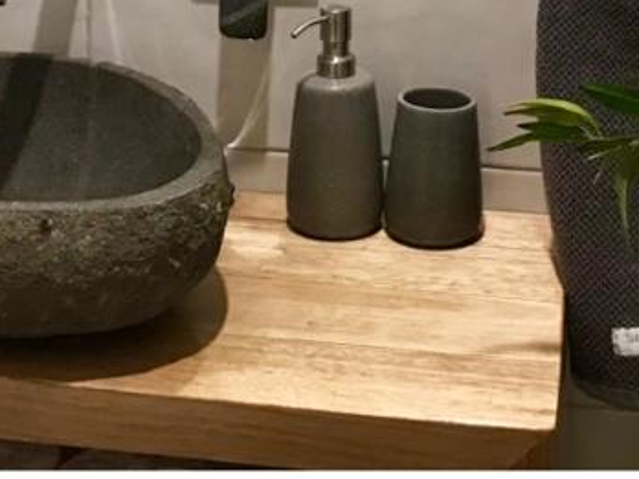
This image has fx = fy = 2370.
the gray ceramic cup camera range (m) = 1.9
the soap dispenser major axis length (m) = 0.2
